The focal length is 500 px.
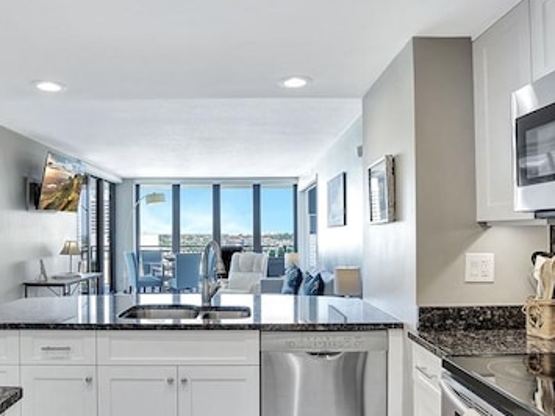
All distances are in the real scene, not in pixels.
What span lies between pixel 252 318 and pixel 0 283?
364 cm

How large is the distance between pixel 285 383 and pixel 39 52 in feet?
6.43

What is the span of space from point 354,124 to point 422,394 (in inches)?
139

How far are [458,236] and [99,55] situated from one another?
6.17 feet

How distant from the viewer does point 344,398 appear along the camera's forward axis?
2362mm

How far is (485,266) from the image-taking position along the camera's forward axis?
226cm

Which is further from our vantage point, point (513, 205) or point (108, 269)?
point (108, 269)

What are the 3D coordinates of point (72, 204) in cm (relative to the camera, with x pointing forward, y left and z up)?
(665, 277, 5)

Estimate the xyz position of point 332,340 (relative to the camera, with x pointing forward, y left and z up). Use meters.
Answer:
(2.37, -0.26, -0.63)

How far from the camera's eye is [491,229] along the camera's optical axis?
7.53 feet

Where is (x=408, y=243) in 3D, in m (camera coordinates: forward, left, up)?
(2.36, -0.60, -0.17)

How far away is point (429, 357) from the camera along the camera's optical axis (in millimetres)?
2007

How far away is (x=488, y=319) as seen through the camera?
225cm

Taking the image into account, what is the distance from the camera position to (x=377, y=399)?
2.38m

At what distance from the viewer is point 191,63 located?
2.58 metres

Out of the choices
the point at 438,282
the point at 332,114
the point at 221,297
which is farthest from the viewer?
the point at 332,114

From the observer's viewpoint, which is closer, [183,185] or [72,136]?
[72,136]

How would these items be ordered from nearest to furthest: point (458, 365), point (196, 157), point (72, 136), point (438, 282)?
1. point (458, 365)
2. point (438, 282)
3. point (72, 136)
4. point (196, 157)

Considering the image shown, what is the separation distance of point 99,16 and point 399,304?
6.08ft

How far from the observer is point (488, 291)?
2262 mm

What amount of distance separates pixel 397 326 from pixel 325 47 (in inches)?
52.8

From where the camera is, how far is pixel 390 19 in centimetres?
213

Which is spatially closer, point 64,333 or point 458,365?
point 458,365
